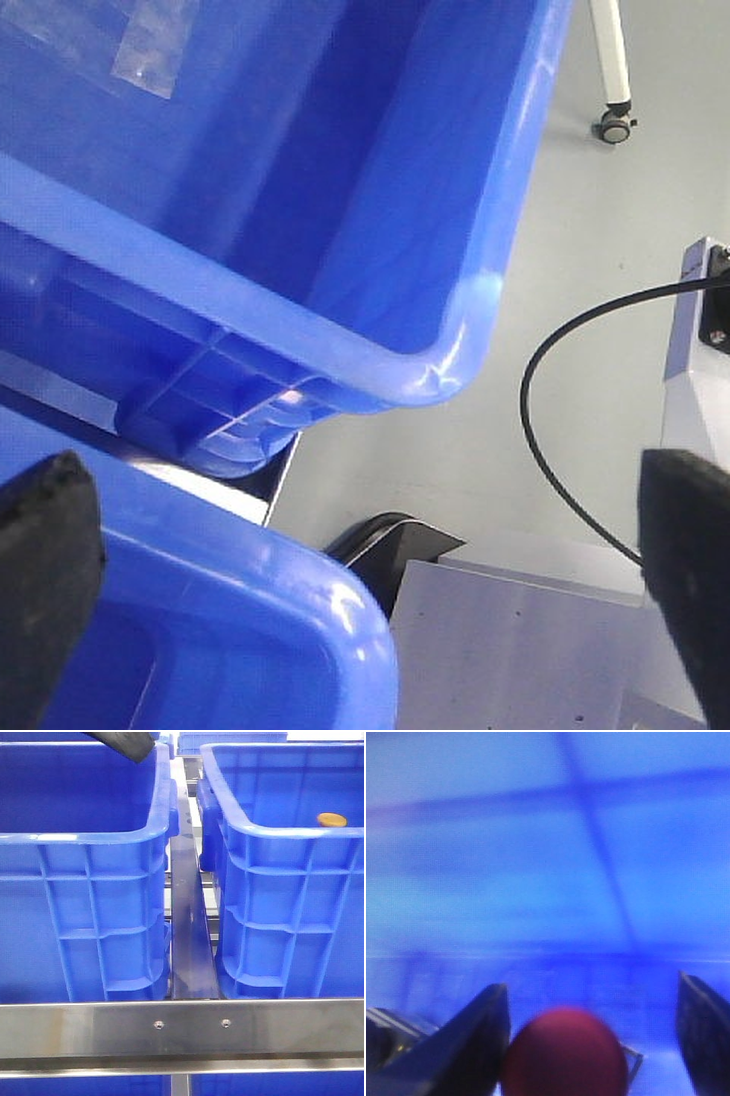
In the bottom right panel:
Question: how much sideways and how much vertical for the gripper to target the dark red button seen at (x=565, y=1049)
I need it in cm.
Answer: left 0.8cm, down 0.0cm

